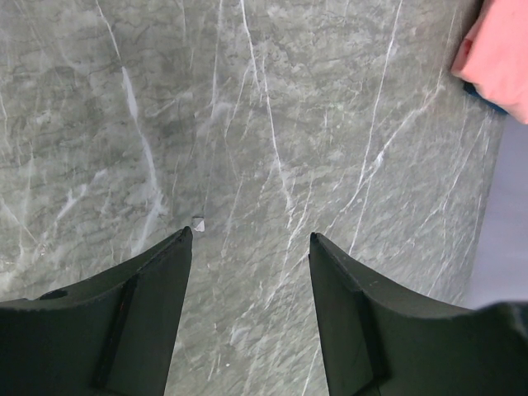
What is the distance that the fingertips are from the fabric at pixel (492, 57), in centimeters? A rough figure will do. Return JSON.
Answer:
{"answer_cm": 44}
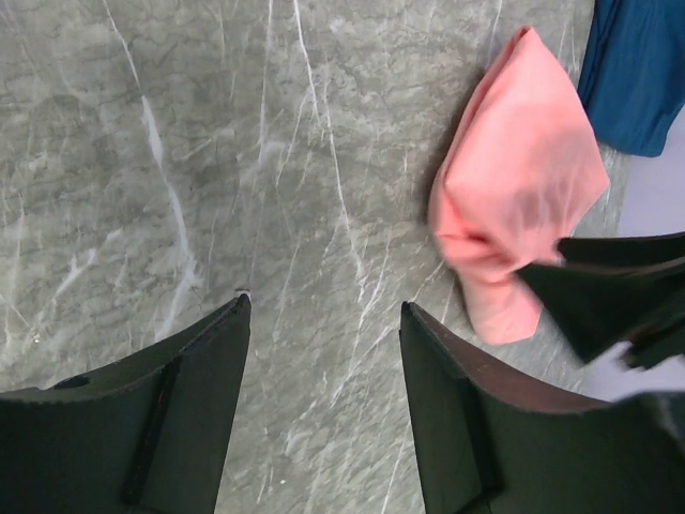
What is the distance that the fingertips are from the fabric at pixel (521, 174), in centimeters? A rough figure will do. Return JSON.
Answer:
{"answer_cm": 28}
